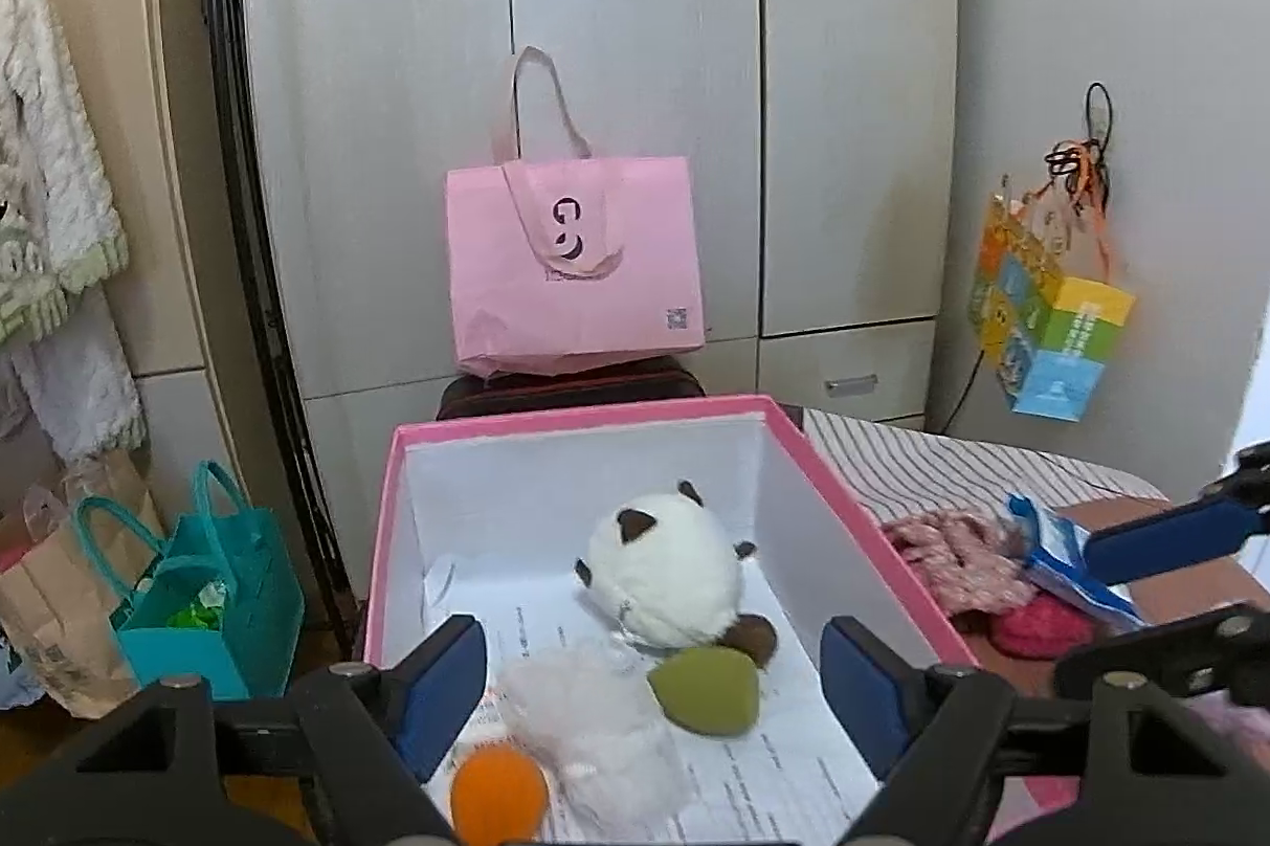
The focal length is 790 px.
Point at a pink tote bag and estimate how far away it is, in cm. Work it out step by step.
Pixel: (575, 267)
Opposite edges: (446, 220), (691, 197)
Size in pixels = sqrt((691 - 446)^2 + (220 - 197)^2) = 246 px
Real size ≈ 31.3 cm
Depth = focal length * real size / size in pixels = 790 * 31.3 / 246 = 100.5 cm
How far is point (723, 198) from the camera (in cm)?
109.2
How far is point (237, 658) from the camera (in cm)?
85.2
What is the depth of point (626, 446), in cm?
42.0
